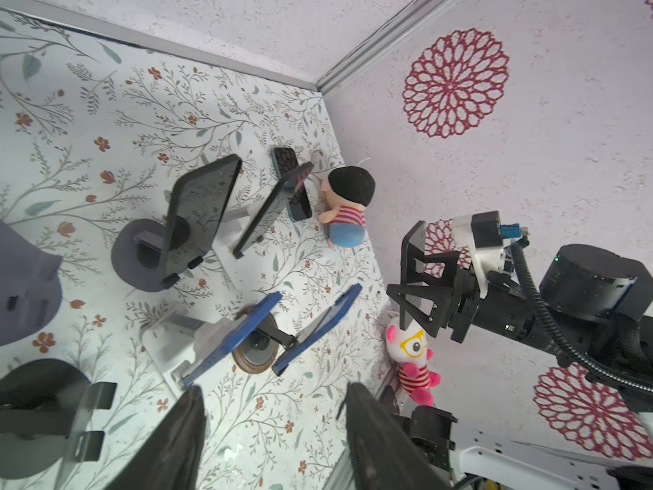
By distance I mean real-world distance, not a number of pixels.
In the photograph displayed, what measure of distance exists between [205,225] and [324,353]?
14.71 inches

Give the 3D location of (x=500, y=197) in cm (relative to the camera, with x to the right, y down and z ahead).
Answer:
(38.3, -10.0, 69.7)

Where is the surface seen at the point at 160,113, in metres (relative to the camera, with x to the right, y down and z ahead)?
(-0.241, -0.178, 0.359)

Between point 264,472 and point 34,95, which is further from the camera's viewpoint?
point 264,472

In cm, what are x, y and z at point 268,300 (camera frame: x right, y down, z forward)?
(-5.0, 4.3, 22.4)

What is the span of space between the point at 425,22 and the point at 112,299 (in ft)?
2.642

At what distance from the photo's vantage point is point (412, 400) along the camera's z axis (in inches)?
29.34

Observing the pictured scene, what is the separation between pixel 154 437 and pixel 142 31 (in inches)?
21.09

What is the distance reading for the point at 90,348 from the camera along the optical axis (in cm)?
24.3

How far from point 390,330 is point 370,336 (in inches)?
2.09

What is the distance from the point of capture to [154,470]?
5.5 cm

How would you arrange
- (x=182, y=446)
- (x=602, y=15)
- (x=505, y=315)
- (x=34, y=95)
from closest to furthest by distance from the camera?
(x=182, y=446), (x=34, y=95), (x=505, y=315), (x=602, y=15)

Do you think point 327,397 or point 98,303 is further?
point 327,397

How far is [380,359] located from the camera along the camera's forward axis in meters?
0.707

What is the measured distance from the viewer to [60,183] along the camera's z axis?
0.247m

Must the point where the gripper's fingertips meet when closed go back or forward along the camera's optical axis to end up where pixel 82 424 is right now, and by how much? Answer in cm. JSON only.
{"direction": "forward", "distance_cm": 8.8}

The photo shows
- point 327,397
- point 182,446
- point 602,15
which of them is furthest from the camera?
point 602,15

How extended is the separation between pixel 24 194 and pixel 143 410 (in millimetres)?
244

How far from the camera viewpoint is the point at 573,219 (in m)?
0.650

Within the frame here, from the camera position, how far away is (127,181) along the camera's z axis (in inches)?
11.94

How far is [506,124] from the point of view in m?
0.657

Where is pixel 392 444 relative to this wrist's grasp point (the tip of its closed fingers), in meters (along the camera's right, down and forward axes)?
(0.032, -0.009, -0.028)

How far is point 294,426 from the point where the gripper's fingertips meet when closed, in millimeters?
415

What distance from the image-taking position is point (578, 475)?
1.532 feet

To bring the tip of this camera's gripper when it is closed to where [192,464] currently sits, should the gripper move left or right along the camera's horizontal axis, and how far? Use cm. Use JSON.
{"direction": "left", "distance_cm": 2.2}

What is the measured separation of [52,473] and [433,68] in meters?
0.896

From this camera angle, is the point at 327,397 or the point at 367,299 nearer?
the point at 327,397
